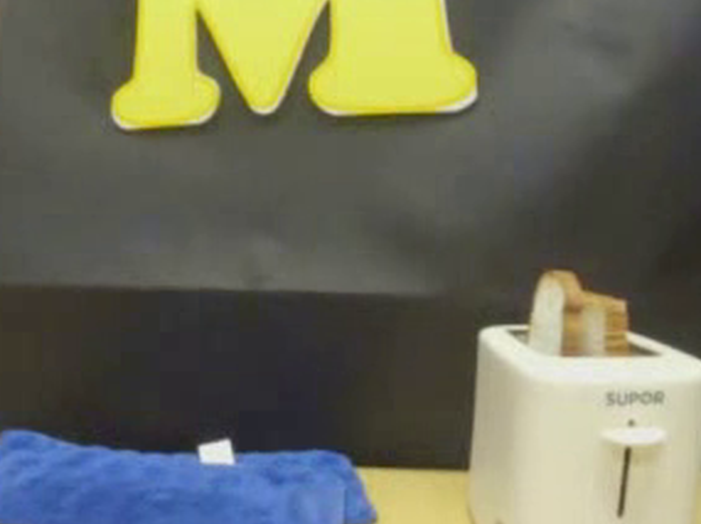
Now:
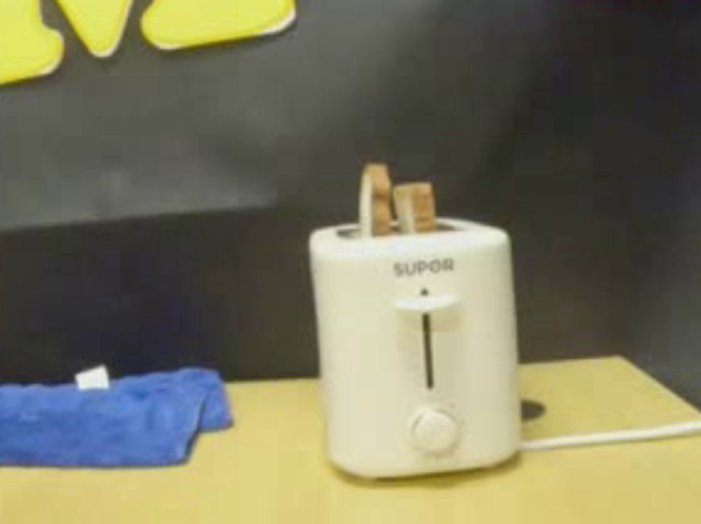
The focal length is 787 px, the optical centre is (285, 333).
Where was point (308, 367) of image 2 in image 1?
[447, 461]
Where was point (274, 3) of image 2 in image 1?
[455, 80]
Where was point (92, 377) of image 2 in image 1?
[215, 450]
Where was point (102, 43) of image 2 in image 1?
[263, 98]
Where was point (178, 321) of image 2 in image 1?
[313, 399]
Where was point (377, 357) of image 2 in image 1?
[569, 482]
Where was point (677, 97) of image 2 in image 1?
out of view
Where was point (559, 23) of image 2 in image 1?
out of view
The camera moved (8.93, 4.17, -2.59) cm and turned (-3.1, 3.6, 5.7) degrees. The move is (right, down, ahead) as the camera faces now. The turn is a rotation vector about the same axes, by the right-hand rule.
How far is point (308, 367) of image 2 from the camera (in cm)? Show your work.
In image 1: (447, 461)
Lens distortion: too large to triangulate
Estimated depth ≈ 74.2 cm
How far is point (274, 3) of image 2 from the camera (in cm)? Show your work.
In image 1: (455, 80)
Lens distortion: too large to triangulate
Estimated depth ≈ 65.9 cm
